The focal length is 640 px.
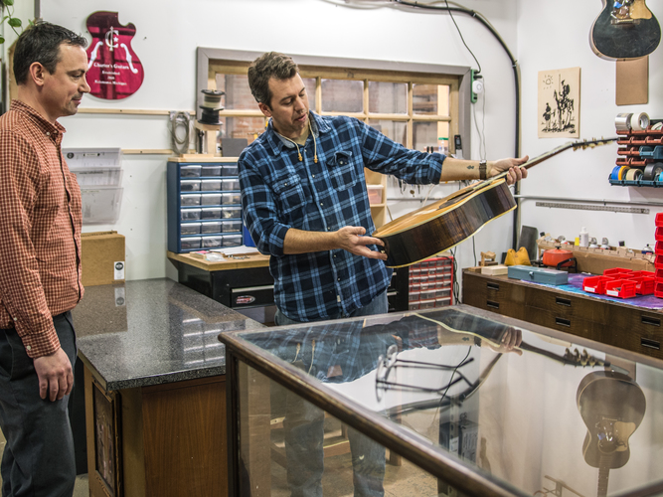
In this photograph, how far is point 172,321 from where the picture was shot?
9.45ft

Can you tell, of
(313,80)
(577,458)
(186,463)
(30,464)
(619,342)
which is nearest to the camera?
(577,458)

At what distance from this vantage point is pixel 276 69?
6.80 ft

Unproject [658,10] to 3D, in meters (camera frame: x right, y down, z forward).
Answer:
(2.06, -1.50, 4.01)

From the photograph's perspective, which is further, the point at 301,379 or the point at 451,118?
the point at 451,118

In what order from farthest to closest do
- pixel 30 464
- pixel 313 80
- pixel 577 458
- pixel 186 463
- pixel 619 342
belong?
pixel 313 80 → pixel 619 342 → pixel 186 463 → pixel 30 464 → pixel 577 458

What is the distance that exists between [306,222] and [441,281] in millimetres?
2982

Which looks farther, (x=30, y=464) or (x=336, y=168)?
(x=336, y=168)

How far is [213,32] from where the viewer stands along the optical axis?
4.24 metres

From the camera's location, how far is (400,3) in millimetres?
4843

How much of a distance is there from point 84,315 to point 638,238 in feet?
11.3

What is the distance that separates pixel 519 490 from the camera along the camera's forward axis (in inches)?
31.7

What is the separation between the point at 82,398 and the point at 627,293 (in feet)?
9.61

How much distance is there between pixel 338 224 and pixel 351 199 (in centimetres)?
11

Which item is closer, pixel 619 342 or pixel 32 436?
pixel 32 436

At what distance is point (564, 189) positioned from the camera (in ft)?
15.9

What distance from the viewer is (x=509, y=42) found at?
17.2ft

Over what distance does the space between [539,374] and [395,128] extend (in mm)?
3975

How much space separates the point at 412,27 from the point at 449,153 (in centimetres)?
103

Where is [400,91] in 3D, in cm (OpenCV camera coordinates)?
(55, -127, 516)

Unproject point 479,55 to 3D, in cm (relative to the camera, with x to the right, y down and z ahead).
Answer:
(120, -157, 518)

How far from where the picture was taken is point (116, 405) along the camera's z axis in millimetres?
2302

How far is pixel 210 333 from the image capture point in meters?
2.60
